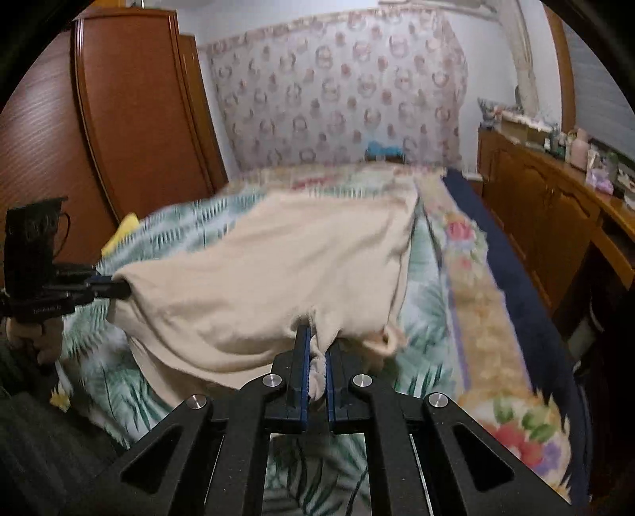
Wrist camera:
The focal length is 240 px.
The brown wardrobe at (131, 119) is at a depth of 29.1 inches.
The camera sees the floral blanket at (476, 302) at a depth of 19.6 inches.
Between the floral blanket at (476, 302) and the brown wardrobe at (131, 119), the distance is 58.6 inches.
